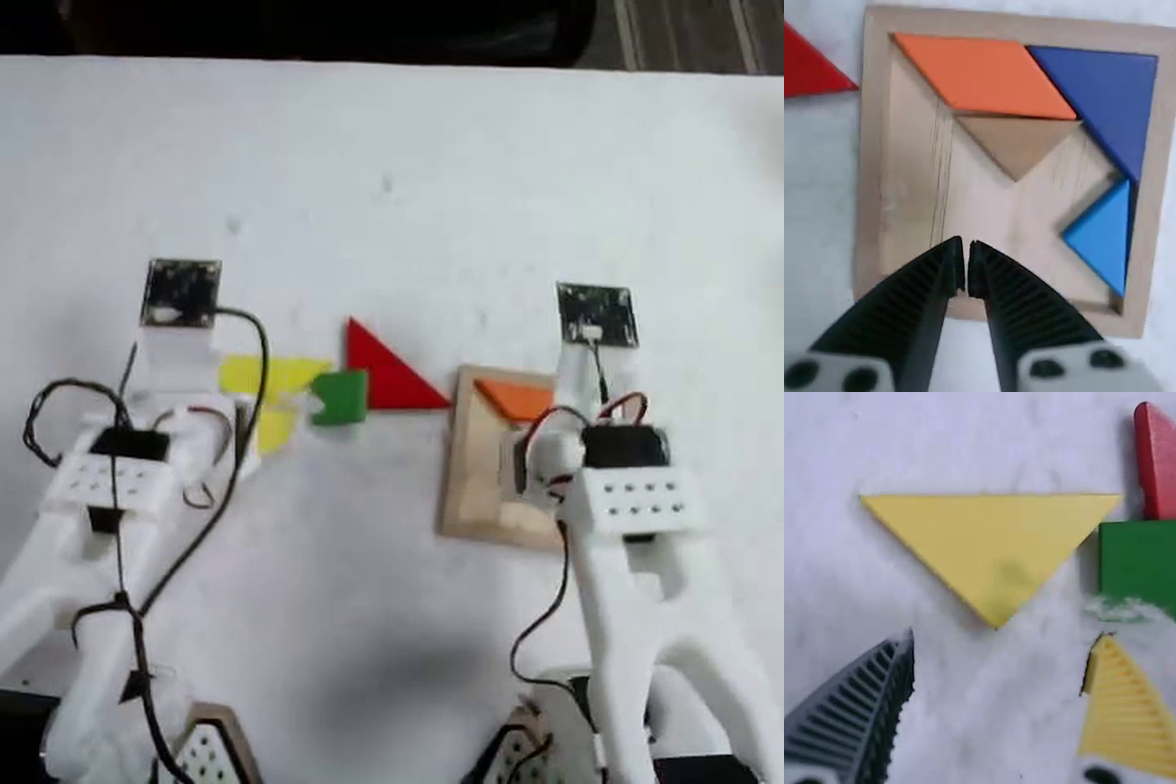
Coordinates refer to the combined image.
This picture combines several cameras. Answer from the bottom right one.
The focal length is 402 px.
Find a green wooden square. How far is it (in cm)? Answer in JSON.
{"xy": [1156, 572], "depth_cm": 12.6}
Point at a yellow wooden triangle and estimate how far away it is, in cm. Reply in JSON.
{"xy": [994, 549], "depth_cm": 12.8}
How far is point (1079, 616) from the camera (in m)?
0.139
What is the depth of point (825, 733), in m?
0.088
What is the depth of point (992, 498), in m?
0.129
